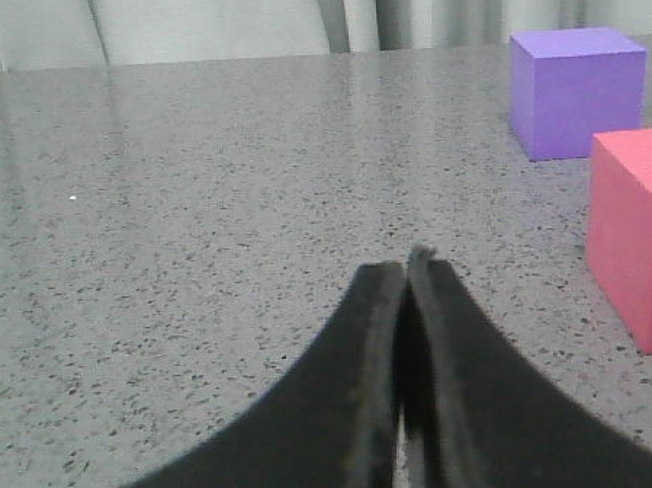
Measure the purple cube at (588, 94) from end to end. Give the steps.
Real span: about 7.4 cm
Opposite edges: (511, 94), (642, 94)
Apparent span = 642 - 511 = 131 px
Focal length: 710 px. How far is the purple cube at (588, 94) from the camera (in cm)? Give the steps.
Depth = focal length * real span / apparent span = 710 * 7.4 / 131 = 40.1 cm
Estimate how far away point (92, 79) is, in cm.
59.7
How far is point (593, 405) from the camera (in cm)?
22.0
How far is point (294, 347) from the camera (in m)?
0.25
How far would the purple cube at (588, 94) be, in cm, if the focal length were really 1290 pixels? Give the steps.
Depth = focal length * real span / apparent span = 1290 * 7.4 / 131 = 72.9 cm
